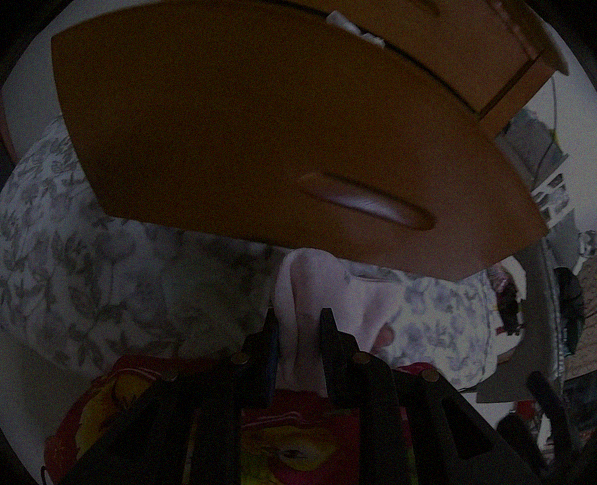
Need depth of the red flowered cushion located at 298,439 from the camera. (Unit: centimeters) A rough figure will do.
It's 10cm away.

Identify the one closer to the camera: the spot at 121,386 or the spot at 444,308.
The spot at 121,386 is nearer the lens.

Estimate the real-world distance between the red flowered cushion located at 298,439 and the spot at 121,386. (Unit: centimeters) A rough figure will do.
The distance is about 12cm.

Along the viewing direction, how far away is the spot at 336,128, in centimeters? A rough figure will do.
I'd say 8cm.

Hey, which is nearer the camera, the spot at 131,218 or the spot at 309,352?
The spot at 309,352 is nearer.

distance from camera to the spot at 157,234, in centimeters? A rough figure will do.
About 26cm.

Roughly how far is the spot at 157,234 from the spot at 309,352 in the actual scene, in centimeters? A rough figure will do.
My estimate is 25cm.

